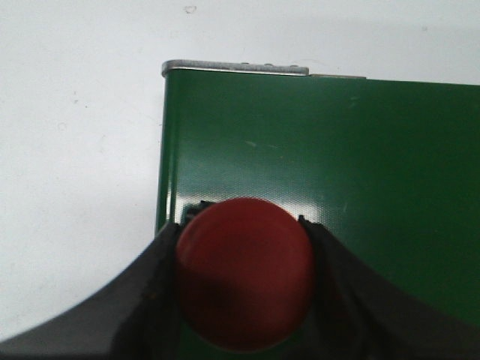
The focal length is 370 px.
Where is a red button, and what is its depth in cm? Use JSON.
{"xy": [244, 281], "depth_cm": 9.8}
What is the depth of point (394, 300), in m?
0.075
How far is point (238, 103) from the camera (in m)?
0.200
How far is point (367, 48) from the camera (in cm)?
28.5
